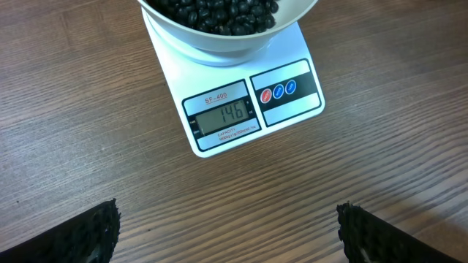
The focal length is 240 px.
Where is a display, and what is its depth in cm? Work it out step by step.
Position in the image: (228, 114)
Edge pixels: (199, 125), (245, 108)
Span in the image = √((245 - 199)² + (125 - 108)²) = 49 px
True span ≈ 5.0 cm
Distance from the camera = focal length · true span / span in the image = 240 · 5.0 / 49 = 24.5 cm
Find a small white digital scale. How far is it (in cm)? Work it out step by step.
Position in the image: (239, 101)
Edge pixels: (168, 85), (302, 36)
Span in the image = √((302 - 168)² + (85 - 36)²) = 143 px
True span ≈ 15.1 cm
Distance from the camera = focal length · true span / span in the image = 240 · 15.1 / 143 = 25.3 cm
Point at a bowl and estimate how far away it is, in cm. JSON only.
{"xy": [210, 42], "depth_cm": 17.2}
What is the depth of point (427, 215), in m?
0.286
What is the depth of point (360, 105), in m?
0.283
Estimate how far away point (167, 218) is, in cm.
24.4
